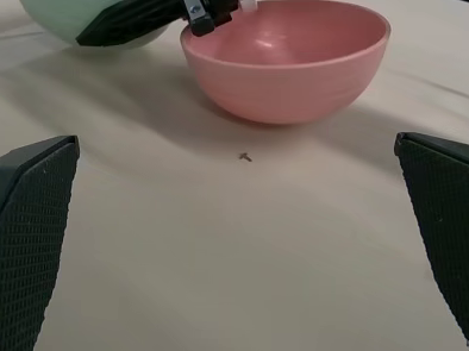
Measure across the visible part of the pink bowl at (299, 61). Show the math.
True span ≈ 11.7 cm
Endpoints: (188, 61), (380, 61)
Span in pixels = 380 - 188 = 192 px
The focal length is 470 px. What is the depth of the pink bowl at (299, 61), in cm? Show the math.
Distance from the camera = focal length × true span / span in pixels = 470 × 11.7 / 192 = 28.6 cm
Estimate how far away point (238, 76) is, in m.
0.269
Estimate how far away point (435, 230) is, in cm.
8.8
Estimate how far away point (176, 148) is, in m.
0.292
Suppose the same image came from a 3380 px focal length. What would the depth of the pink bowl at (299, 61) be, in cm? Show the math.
Distance from the camera = focal length × true span / span in pixels = 3380 × 11.7 / 192 = 206.0 cm
